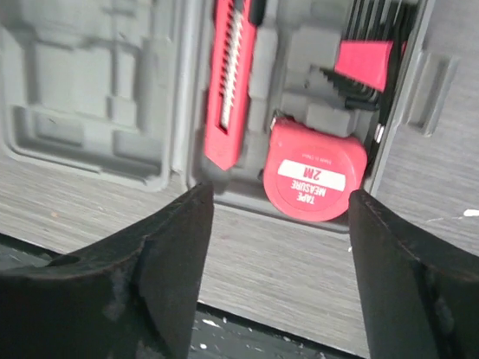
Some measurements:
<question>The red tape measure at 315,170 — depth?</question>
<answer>~222mm.</answer>
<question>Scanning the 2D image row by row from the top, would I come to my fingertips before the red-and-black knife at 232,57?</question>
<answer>No.</answer>
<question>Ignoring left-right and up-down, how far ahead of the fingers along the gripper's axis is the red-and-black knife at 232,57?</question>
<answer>~97mm.</answer>
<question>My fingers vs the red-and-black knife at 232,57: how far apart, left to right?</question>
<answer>Left 29mm.</answer>
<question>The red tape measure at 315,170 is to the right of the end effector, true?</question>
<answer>Yes.</answer>
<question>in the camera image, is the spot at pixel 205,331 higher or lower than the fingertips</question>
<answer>Lower.</answer>
